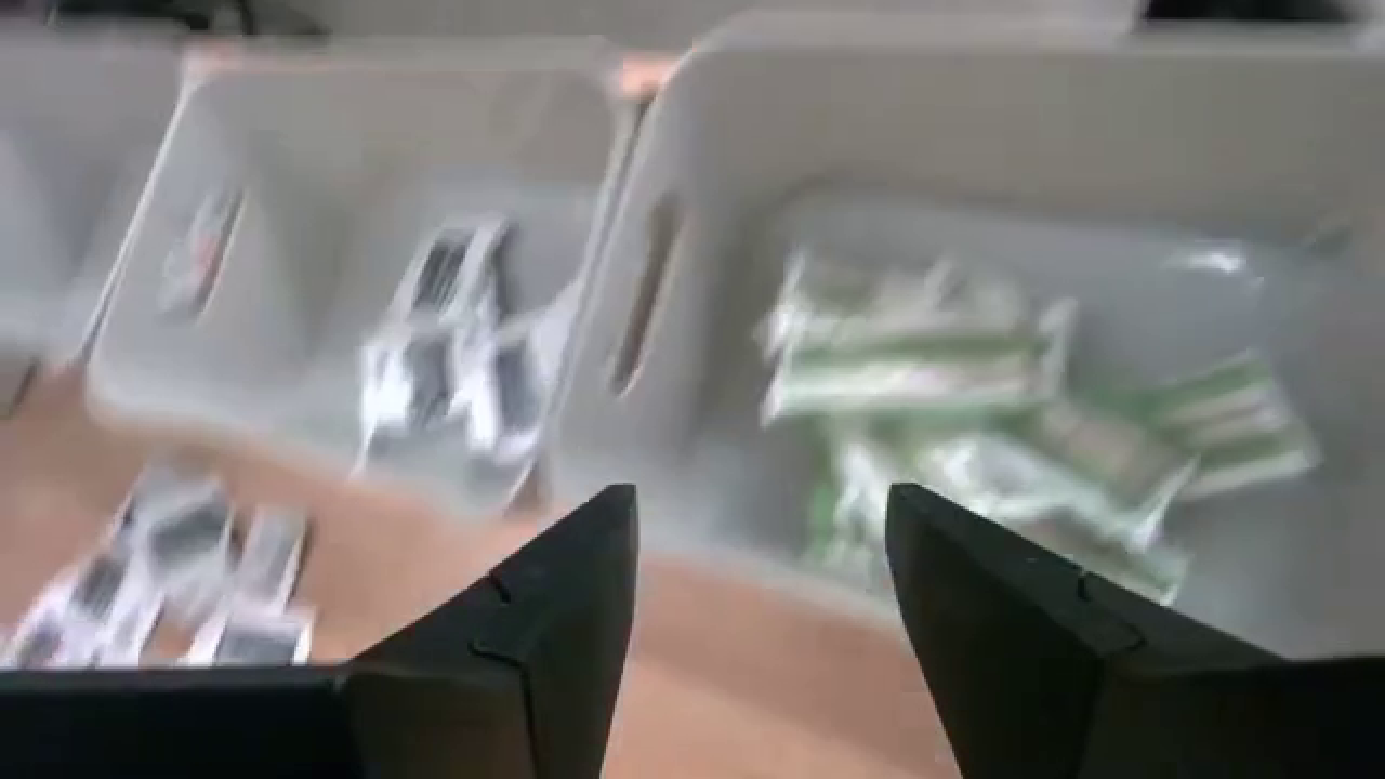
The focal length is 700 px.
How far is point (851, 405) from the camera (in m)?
0.21
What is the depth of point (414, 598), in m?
0.28
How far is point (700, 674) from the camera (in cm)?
23.3
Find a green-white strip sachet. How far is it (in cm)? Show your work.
Position in the image: (1219, 410)
Opposite edges: (1204, 370), (1250, 485)
Apparent size = sqrt((1250 - 1204)**2 + (485 - 370)**2) = 124 px
Real size ~ 3.2 cm
Distance = focal length * real size / apparent size = 700 * 3.2 / 124 = 18.1 cm
